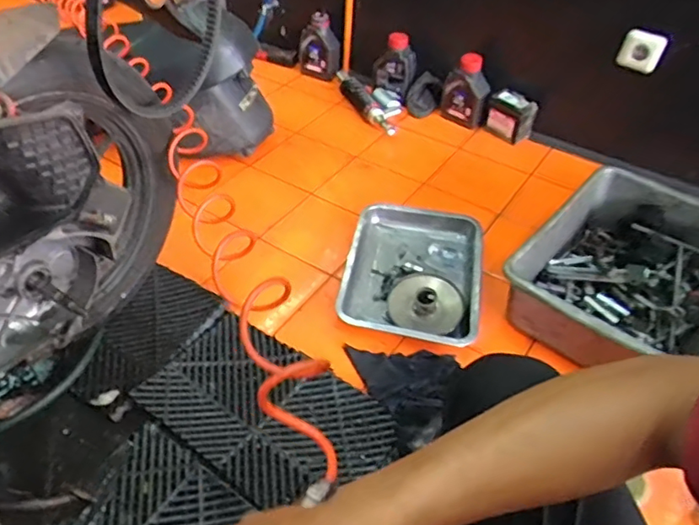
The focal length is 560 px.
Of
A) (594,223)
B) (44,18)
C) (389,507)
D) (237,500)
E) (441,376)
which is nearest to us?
(389,507)

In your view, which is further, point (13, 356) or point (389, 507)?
point (13, 356)

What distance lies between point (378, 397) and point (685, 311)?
2.038 ft

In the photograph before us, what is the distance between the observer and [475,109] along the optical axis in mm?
1581

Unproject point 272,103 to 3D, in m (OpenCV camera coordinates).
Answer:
(-0.250, -0.515, 1.803)

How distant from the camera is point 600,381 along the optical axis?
15.91 inches

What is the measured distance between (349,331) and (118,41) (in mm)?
818

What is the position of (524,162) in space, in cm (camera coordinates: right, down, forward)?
(45.2, -26.0, 149.5)

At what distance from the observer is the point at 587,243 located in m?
1.254

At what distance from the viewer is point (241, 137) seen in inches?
54.92

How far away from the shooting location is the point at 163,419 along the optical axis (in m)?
0.896

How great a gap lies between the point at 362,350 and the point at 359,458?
0.698 feet

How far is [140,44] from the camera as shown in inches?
50.81

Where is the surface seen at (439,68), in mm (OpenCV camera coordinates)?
(316, -684, 2007)

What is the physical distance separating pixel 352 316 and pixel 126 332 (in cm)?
42.8

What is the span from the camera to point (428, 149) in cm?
152.6

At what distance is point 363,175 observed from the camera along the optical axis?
146.9 centimetres

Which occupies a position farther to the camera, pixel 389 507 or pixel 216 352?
pixel 216 352

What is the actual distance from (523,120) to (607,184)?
0.397 m

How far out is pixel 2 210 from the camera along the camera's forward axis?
67.1 centimetres

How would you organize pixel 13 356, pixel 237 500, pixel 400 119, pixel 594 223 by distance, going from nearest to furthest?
pixel 13 356 → pixel 237 500 → pixel 594 223 → pixel 400 119

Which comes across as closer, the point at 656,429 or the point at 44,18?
the point at 656,429

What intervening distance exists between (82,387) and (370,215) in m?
0.677
